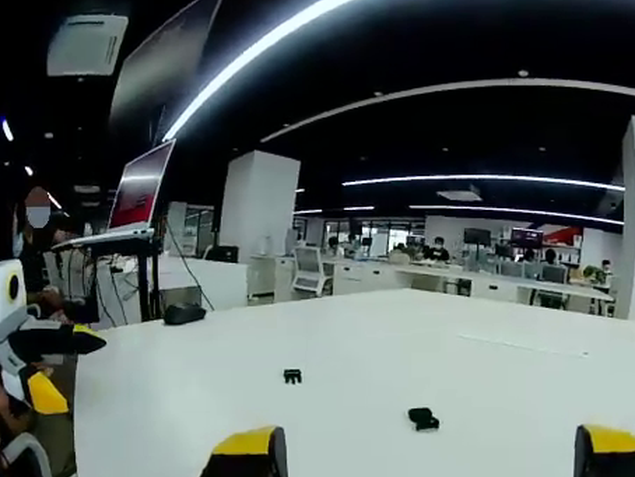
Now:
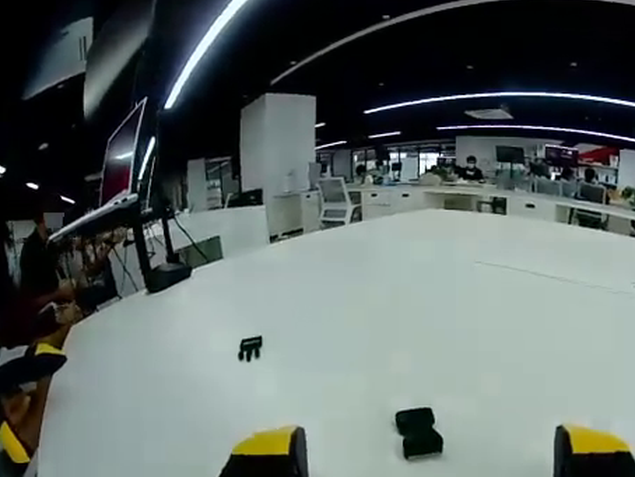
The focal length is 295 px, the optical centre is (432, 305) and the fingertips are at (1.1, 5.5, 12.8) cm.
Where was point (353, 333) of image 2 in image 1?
[368, 375]
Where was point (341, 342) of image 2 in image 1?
[361, 379]
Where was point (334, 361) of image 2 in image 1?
[359, 389]
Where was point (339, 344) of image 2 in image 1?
[359, 380]
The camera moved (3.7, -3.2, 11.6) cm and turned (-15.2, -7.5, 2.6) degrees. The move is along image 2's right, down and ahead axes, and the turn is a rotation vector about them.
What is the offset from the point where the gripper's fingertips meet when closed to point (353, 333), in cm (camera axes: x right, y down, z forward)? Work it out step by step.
Same point in image 1: (368, 375)
Lens distortion: small
Corrected for the turn = (368, 375) rotated by (15.2, 7.5, -2.6) degrees = (410, 297)
Shift in x = 410 - 353 = 57 px
Pixels from centre = 410 - 432 = -22 px
Depth = (focal length * move right - pixels from centre * move ahead) / shift = (295 * 3.7 - (-22) * 11.6) / 57 = (1091.5 - (-255.2)) / 57 = 1346.7 / 57 = 23.6 cm
Right of the camera ~ -6.5 cm
Down from the camera ~ 2.3 cm
From the fingertips = (right, down, depth) - fingertips = (-6.5, 2.3, 23.6) - (1.1, 5.5, 12.8) = (-7.6, -3.2, 10.8) cm
Between the fingers? no
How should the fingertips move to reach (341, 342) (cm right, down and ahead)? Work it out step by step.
Same point in image 1: (361, 379)
Lens distortion: small
Corrected for the turn = (361, 379) rotated by (15.2, 7.5, -2.6) degrees = (404, 301)
Shift in x = 404 - 341 = 63 px
Pixels from centre = 404 - 432 = -28 px
Depth = (focal length * move right - pixels from centre * move ahead) / shift = (295 * 3.7 - (-28) * 11.6) / 63 = (1091.5 - (-324.8)) / 63 = 1416.3 / 63 = 22.5 cm
Right of the camera ~ -7.2 cm
Down from the camera ~ 2.9 cm
From the fingertips = (right, down, depth) - fingertips = (-7.2, 2.9, 22.5) - (1.1, 5.5, 12.8) = (-8.3, -2.6, 9.7) cm
Between the fingers? no
